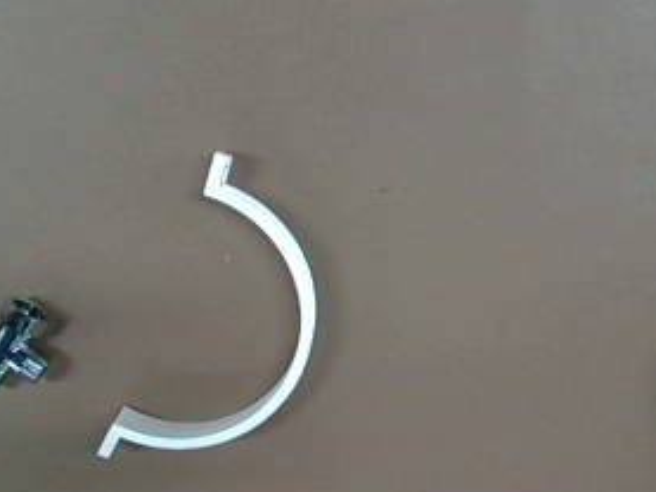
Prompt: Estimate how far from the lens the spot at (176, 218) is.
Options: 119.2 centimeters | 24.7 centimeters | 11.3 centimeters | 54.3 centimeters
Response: 54.3 centimeters

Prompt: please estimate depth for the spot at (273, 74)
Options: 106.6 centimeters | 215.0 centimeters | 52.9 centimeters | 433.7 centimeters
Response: 52.9 centimeters

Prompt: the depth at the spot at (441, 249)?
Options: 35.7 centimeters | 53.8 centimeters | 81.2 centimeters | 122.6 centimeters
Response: 53.8 centimeters

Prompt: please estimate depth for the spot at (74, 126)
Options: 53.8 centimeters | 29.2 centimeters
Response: 53.8 centimeters

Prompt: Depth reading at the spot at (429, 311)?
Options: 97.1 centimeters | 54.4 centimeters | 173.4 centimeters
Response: 54.4 centimeters

